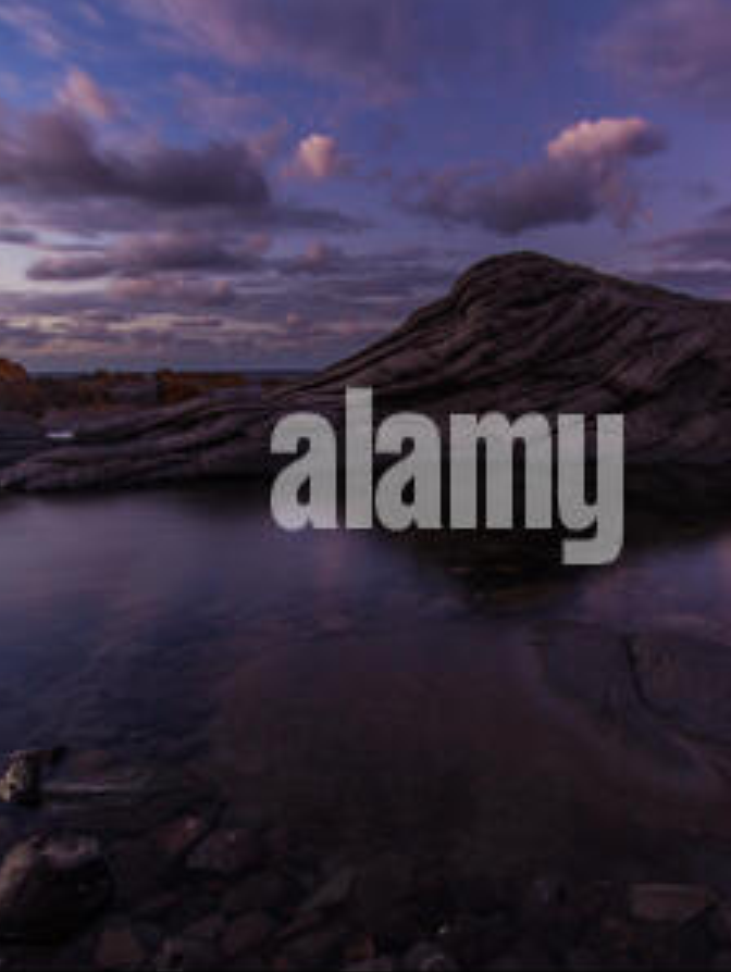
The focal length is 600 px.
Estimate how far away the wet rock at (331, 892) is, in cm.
353.1
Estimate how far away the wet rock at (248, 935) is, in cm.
325.2
